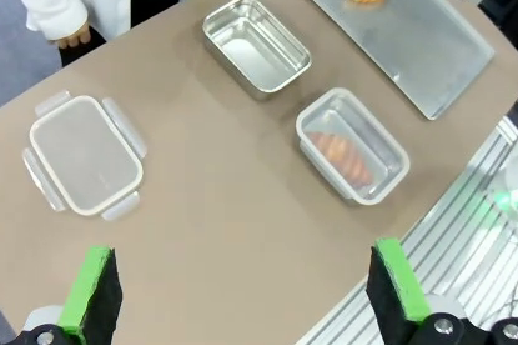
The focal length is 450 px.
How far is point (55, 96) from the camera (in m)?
0.722
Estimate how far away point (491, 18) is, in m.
2.290
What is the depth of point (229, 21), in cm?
82.7
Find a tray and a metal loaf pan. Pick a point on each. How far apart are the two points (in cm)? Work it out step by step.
Tray: pixel (415, 35), depth ≈ 92.8 cm
Metal loaf pan: pixel (249, 40), depth ≈ 84.0 cm
Offset in the image plane ≈ 36.6 cm
Depth offset = 92.8 − 84.0 = 8.8 cm
Straight-line distance = √(offset in the image plane² + depth offset²) = √(36.6² + 8.8²) = 37.6 cm
